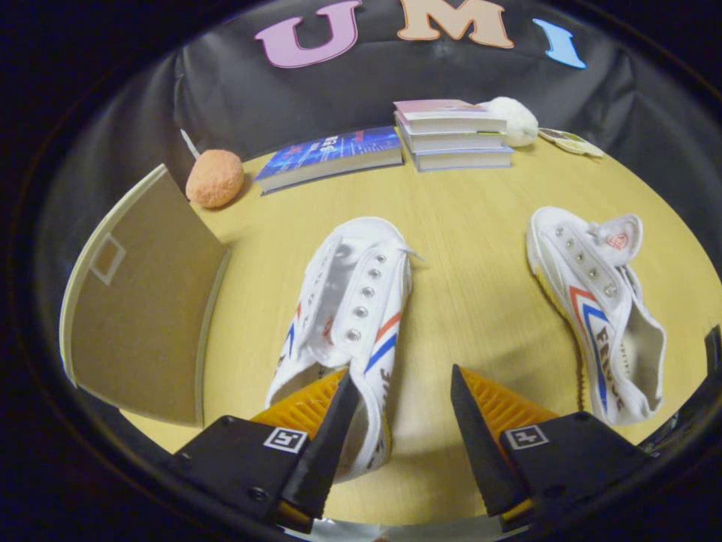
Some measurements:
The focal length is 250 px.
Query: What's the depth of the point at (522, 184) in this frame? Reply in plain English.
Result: 297 millimeters, roughly.
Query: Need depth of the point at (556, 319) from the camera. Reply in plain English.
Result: 154 millimeters.
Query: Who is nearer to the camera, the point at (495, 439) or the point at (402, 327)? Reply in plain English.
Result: It looks like the point at (495, 439) is nearer.
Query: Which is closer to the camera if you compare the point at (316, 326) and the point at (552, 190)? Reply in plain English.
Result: It's the point at (316, 326).
